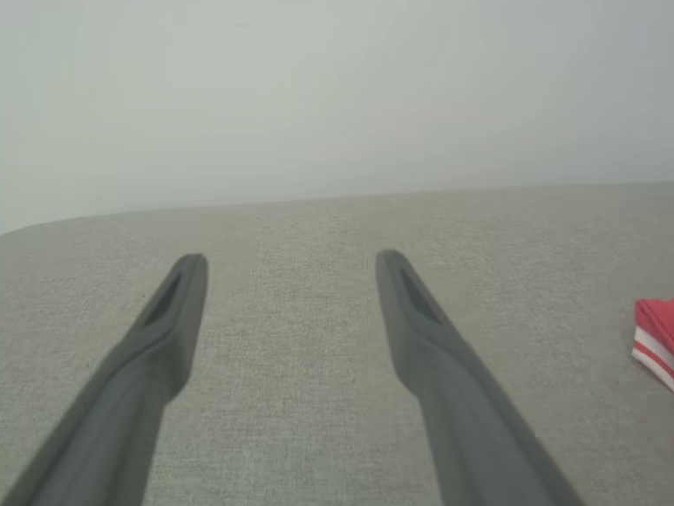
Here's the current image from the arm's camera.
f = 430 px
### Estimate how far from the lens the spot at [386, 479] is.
0.194 m or so.

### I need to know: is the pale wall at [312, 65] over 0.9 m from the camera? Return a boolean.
False

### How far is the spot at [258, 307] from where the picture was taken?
Roughly 0.291 m.

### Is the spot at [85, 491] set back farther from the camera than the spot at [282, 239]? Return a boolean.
False

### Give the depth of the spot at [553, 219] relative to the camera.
Estimated at 0.373 m.

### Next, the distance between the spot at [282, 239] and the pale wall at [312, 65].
The distance is about 0.287 m.

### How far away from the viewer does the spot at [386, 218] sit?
The spot at [386, 218] sits about 0.392 m away.

